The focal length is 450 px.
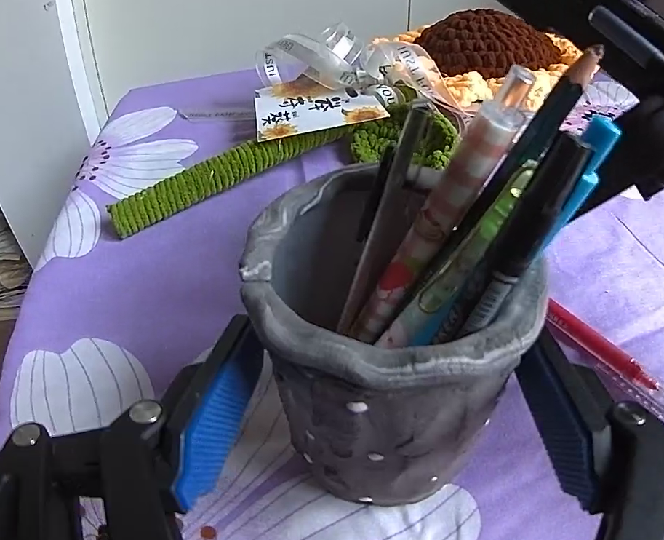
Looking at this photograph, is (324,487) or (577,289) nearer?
(324,487)

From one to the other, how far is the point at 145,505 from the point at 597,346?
194mm

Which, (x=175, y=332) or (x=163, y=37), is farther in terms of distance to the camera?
(x=163, y=37)

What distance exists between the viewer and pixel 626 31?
92 mm

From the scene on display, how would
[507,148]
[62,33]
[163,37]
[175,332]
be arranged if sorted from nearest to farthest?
[507,148] → [175,332] → [62,33] → [163,37]

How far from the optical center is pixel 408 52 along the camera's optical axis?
277 mm

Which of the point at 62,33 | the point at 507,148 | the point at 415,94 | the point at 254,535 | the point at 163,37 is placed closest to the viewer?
the point at 507,148

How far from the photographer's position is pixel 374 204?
117mm

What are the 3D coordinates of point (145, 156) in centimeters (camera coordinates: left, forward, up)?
(15.7, 33.9, 8.9)

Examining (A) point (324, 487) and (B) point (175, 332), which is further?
(B) point (175, 332)

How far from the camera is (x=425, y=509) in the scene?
0.480 feet

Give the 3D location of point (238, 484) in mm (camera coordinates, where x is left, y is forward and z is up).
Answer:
(38, 157, -84)

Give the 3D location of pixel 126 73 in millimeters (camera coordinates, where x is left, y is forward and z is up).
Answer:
(343, 616, 301)

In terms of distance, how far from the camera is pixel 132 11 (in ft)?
1.800

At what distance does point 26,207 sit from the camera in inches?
26.19

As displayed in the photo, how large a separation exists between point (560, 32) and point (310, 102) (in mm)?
234

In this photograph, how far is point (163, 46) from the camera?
0.601m

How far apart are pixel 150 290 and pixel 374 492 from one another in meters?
0.160

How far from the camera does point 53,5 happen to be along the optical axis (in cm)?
45.7

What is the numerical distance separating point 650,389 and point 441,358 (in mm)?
159

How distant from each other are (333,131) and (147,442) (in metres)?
0.268

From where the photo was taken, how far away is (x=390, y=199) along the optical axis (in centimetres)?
10.9

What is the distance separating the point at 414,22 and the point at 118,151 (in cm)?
54.0
